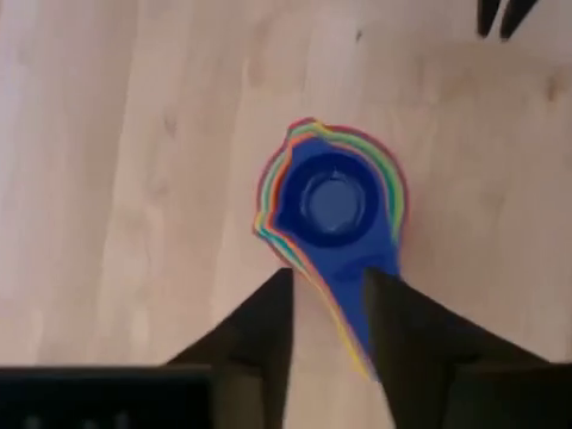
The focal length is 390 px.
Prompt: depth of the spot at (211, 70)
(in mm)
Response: Roughly 290 mm

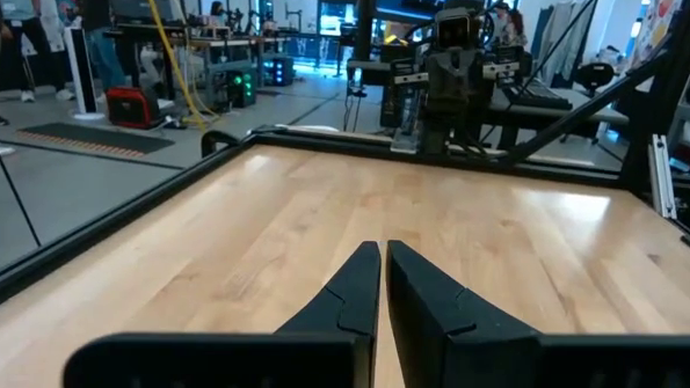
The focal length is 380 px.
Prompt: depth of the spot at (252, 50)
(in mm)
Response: Roughly 4419 mm

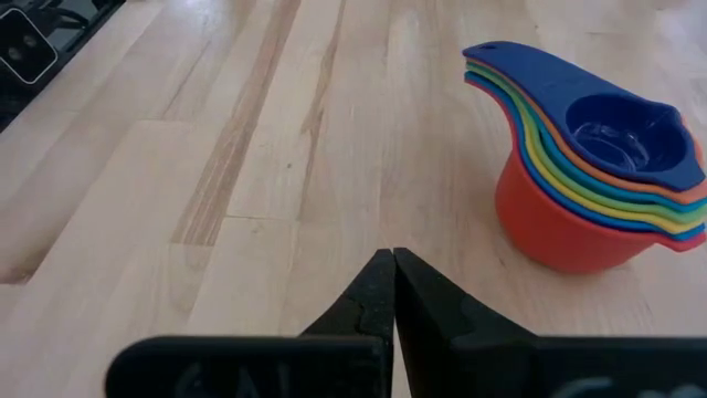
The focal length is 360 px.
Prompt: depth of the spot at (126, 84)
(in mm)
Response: Roughly 292 mm

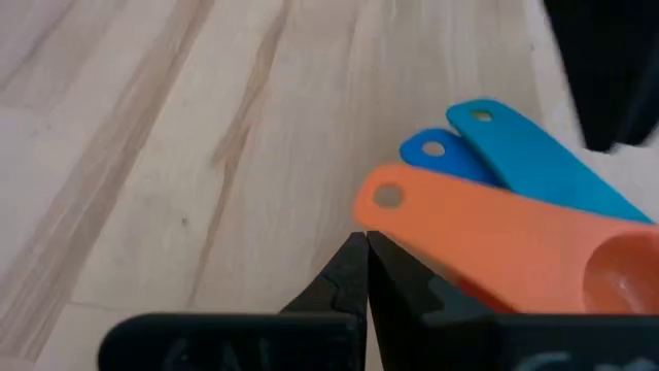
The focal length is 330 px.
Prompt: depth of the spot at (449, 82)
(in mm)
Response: Roughly 226 mm

